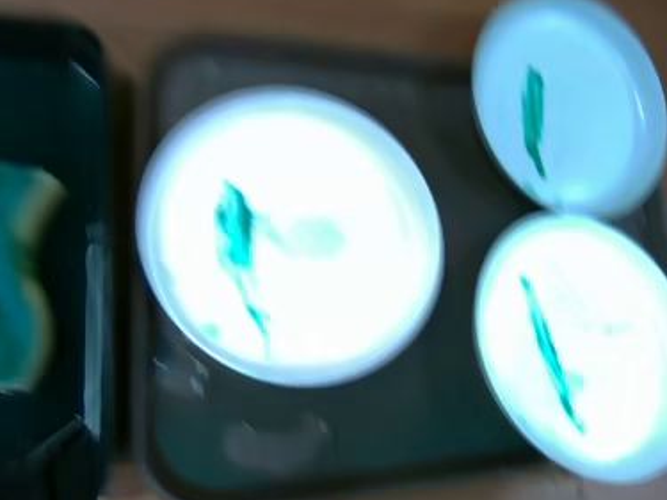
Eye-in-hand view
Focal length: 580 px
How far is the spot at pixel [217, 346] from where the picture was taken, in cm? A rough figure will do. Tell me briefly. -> The spot at pixel [217, 346] is at a depth of 34 centimeters.
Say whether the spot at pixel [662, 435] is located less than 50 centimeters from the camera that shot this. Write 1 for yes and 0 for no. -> 1
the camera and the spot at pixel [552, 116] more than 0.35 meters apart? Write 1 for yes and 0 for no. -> 1
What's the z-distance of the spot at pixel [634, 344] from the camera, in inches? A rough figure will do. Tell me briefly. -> The distance from the camera to the spot at pixel [634, 344] is 16 inches.
